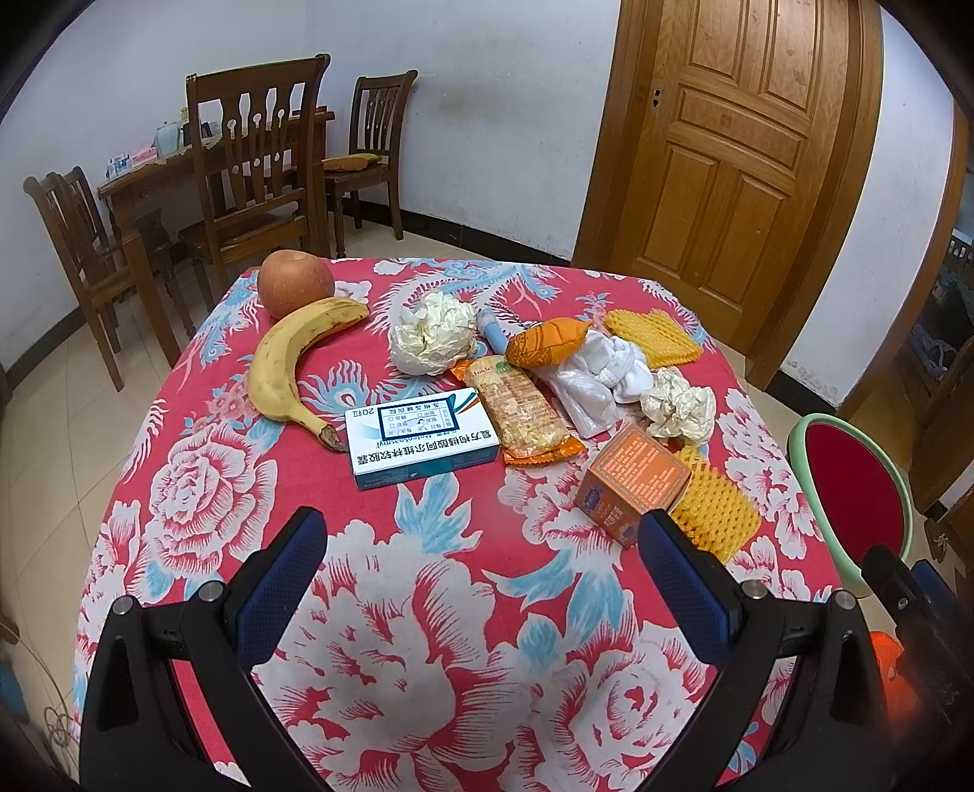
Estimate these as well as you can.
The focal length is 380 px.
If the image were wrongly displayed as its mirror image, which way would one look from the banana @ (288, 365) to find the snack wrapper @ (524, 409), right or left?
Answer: left
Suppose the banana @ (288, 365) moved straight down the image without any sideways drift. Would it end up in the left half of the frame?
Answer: yes
